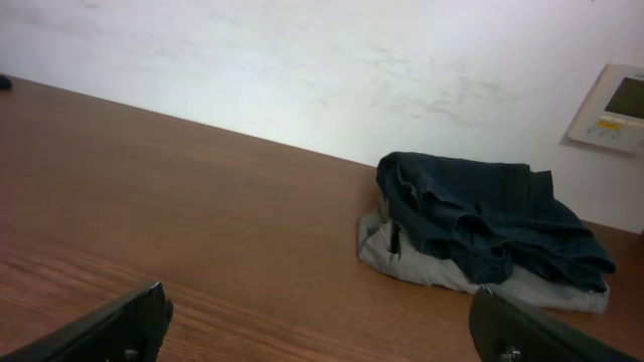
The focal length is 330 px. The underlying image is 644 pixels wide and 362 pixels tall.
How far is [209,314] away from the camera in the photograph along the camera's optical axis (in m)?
0.284

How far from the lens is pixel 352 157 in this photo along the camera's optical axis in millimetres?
629

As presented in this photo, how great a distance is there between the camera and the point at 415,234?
0.362 metres

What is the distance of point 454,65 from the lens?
529 mm

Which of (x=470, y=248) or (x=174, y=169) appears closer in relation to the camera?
(x=470, y=248)

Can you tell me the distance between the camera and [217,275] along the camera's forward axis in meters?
0.325

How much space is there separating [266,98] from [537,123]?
1.557 feet

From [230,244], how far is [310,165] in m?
0.252

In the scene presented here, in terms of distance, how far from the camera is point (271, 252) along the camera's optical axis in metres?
0.367

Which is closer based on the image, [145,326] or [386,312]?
[145,326]

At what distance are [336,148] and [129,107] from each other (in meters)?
0.425

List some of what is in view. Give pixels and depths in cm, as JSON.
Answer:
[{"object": "white wall panel", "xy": [609, 120], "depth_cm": 51.6}]

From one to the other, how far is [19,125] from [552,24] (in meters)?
0.831

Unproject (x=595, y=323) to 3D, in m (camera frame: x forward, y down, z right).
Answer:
(0.370, 0.164, 0.316)

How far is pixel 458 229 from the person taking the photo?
351mm

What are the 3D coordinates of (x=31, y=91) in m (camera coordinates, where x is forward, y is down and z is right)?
(0.628, -0.173, -0.558)

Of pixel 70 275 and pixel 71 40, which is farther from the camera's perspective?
pixel 71 40

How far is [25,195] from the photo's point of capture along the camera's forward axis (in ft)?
1.214
